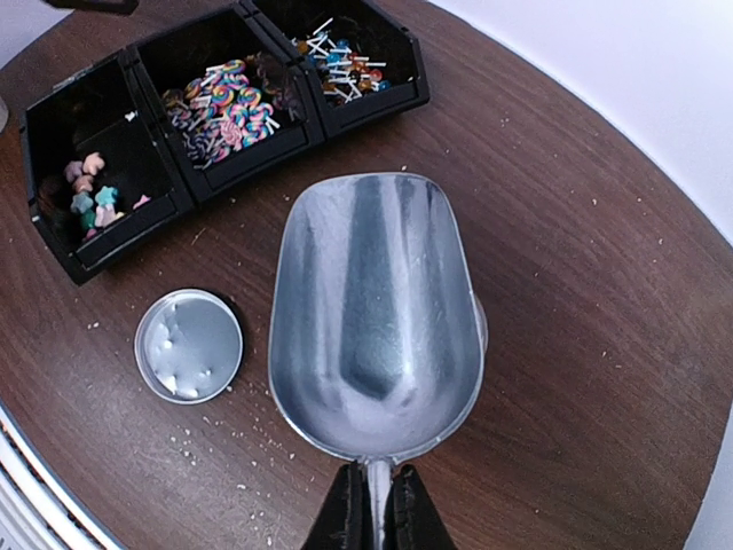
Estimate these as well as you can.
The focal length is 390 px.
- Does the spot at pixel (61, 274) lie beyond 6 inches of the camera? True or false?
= true
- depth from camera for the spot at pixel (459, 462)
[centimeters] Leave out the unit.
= 27.6
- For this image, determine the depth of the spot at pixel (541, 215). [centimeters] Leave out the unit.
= 36.7
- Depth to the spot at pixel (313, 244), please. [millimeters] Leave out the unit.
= 129
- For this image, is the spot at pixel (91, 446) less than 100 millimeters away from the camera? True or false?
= false
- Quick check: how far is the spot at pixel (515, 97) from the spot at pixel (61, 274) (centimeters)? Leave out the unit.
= 52.7
